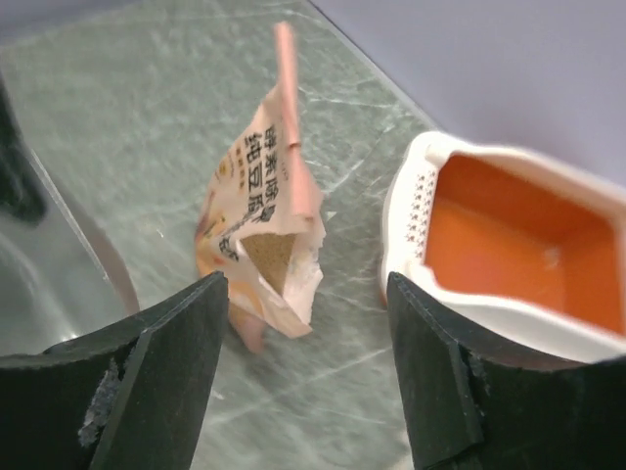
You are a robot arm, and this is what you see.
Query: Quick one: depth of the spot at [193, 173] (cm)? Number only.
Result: 56.1
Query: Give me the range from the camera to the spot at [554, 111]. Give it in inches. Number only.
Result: 22.9
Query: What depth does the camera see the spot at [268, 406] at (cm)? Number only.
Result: 46.6
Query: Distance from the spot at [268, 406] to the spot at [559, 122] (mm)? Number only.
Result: 587
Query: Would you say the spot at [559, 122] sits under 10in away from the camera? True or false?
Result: false
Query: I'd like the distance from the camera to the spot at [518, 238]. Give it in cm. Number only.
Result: 66.9
